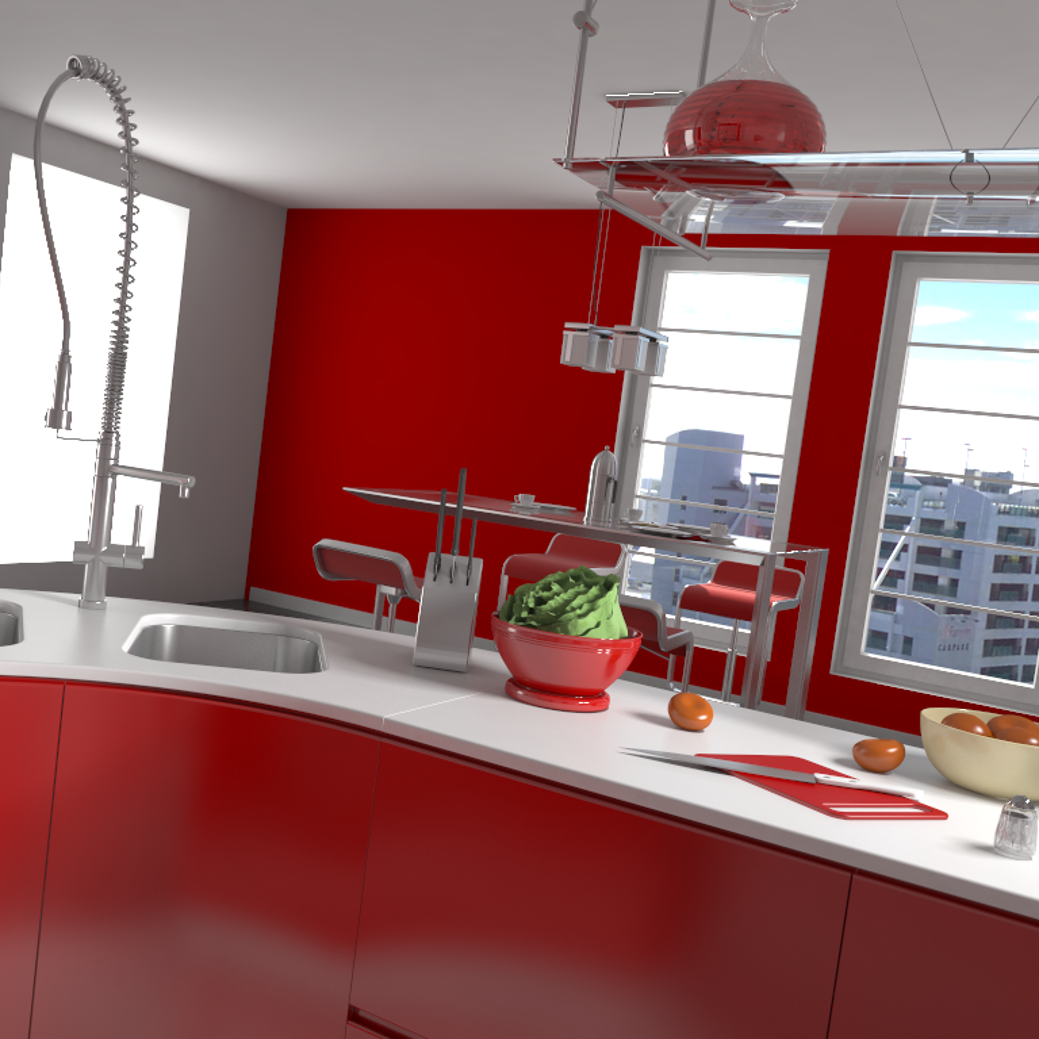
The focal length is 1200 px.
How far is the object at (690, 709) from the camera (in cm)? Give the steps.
Edges: (668, 711), (713, 711)
True size ≈ 6.5 cm
Size in pixels = 713 − 668 = 45 px
Depth = focal length × true size / size in pixels = 1200 × 6.5 / 45 = 173.3 cm
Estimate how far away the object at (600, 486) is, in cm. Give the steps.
Edges: (607, 447), (596, 526)
True size ≈ 30.2 cm
Size in pixels = √((607 − 596)² + (526 − 447)²) = 80 px
Depth = focal length × true size / size in pixels = 1200 × 30.2 / 80 = 453.0 cm
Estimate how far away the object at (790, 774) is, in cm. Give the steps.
Edges: (619, 749), (923, 793)
True size ≈ 38.5 cm
Size in pixels = √((923 − 619)² + (793 − 749)²) = 307 px
Depth = focal length × true size / size in pixels = 1200 × 38.5 / 307 = 150.5 cm
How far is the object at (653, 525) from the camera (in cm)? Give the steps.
Edges: (623, 523), (676, 528)
True size ≈ 19.8 cm
Size in pixels = √((676 − 623)² + (528 − 523)²) = 53 px
Depth = focal length × true size / size in pixels = 1200 × 19.8 / 53 = 448.3 cm
